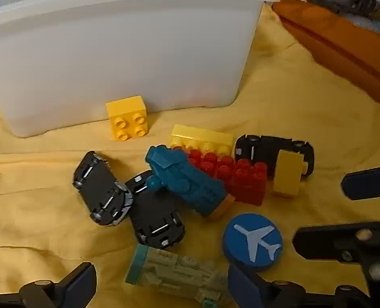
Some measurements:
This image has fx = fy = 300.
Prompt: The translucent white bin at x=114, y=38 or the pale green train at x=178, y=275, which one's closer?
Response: The pale green train.

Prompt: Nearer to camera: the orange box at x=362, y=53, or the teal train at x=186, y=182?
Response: The teal train.

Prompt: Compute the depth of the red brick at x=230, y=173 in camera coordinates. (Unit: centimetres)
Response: ~20.8 centimetres.

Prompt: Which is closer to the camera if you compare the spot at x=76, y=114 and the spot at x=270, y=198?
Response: The spot at x=270, y=198.

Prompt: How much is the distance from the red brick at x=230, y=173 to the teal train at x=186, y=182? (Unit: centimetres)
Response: ~3.5 centimetres.

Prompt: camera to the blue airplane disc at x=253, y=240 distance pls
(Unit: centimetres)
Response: ~18.2 centimetres.

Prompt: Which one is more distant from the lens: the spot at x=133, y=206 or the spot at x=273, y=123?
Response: The spot at x=273, y=123.

